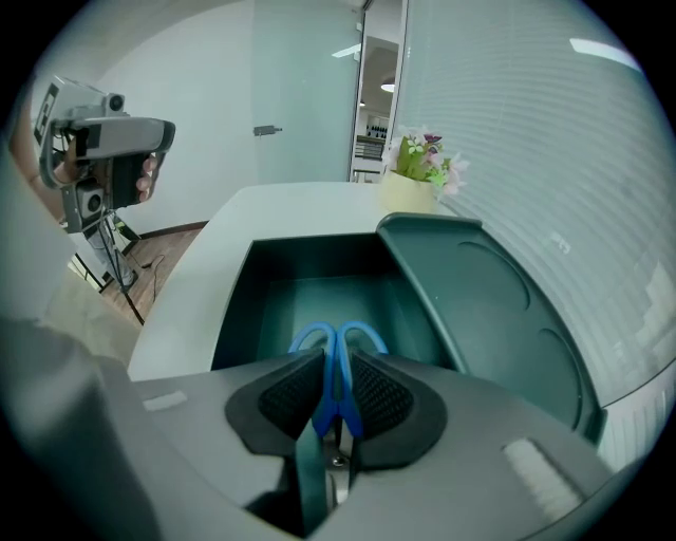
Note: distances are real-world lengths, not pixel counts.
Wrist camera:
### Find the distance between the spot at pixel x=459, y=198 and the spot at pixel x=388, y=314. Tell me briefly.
My estimate is 46 cm.

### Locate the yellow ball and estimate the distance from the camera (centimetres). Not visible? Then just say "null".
null

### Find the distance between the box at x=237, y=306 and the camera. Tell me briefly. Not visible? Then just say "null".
Maybe 10 cm.

